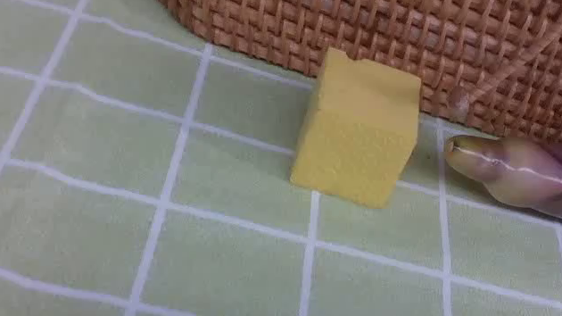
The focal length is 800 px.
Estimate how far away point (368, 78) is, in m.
0.270
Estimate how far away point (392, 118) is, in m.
0.261
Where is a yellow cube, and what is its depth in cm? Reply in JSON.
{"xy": [359, 128], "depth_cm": 25.9}
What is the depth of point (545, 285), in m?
0.292
